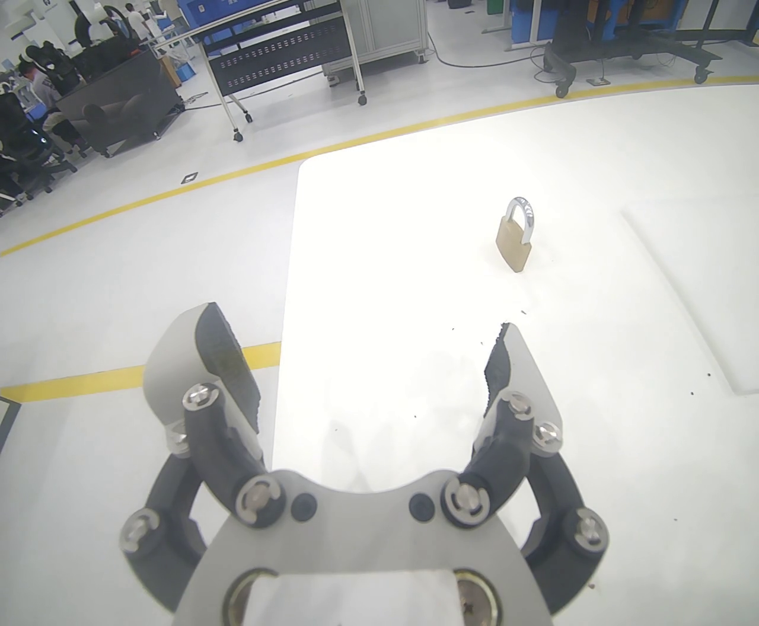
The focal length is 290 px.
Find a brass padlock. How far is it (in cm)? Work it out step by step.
Location: (514, 242)
Edge pixels: (508, 265), (524, 198)
Apparent size = √((524 - 508)² + (265 - 198)²) = 69 px
Real size ≈ 6.4 cm
Depth = focal length × real size / apparent size = 290 × 6.4 / 69 = 26.9 cm
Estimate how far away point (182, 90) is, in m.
3.77
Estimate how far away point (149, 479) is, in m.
0.95
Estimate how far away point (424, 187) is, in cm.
36.5
